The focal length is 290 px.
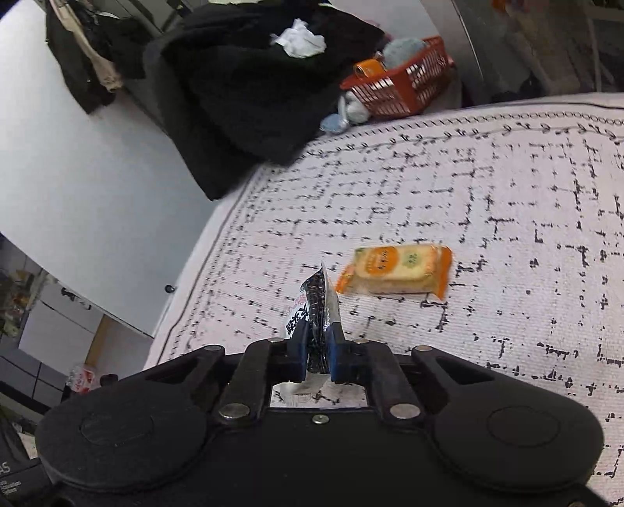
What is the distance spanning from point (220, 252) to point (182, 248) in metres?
1.067

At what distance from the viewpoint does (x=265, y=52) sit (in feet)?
1.357

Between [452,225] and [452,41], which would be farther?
[452,41]

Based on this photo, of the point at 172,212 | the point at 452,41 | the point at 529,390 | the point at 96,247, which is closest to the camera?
the point at 529,390

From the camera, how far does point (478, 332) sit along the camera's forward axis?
17.5cm

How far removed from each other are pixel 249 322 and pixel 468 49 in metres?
0.495

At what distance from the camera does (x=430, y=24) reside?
50.2 centimetres

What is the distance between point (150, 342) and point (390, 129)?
1551 mm

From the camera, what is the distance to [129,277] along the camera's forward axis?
114.5 cm

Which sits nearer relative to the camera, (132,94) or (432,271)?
(432,271)

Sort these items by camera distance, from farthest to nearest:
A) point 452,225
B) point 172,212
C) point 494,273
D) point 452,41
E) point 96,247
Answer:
point 172,212 → point 96,247 → point 452,41 → point 452,225 → point 494,273

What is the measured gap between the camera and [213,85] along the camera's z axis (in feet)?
1.309

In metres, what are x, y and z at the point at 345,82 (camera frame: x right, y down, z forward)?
(0.041, -0.275, 0.402)

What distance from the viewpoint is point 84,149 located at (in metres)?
0.929

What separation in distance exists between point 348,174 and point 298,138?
0.143 m

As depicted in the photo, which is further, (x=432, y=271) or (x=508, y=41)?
(x=508, y=41)

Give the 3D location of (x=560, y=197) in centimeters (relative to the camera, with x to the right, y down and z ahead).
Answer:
(20.0, -4.9, 17.8)

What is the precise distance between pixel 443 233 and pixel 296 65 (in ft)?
1.332

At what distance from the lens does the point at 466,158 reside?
25.9 cm

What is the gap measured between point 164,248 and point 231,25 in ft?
3.741

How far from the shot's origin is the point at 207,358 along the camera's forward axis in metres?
0.081

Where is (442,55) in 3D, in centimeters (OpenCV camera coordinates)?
(20.0, -32.7, 35.9)

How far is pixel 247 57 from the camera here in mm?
402
